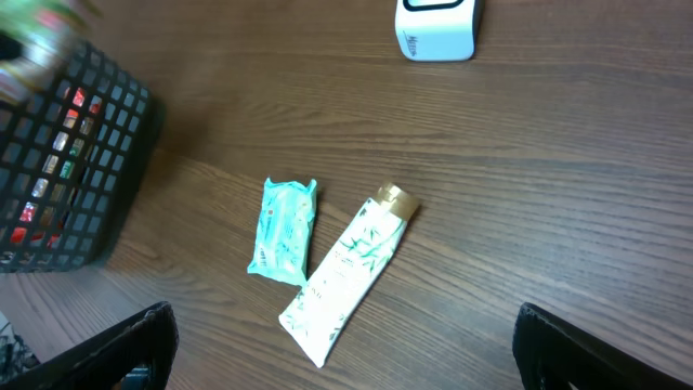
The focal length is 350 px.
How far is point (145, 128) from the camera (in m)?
0.63
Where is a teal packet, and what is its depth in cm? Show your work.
Pixel: (289, 198)
Endpoints: (276, 279), (288, 182)
Size in pixels = √((288 − 276)² + (279 − 182)²) = 98 px
Real size ≈ 12.0 cm
Depth = focal length × real size ÷ size in pixels = 350 × 12.0 ÷ 98 = 42.9 cm
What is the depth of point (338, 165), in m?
0.46
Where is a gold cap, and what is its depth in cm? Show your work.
Pixel: (401, 204)
Endpoints: (378, 189), (413, 211)
Size in pixels = √((413 − 378)² + (211 − 189)²) = 41 px
Real size ≈ 4.3 cm
Depth = focal length × real size ÷ size in pixels = 350 × 4.3 ÷ 41 = 36.7 cm
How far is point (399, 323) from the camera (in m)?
0.37
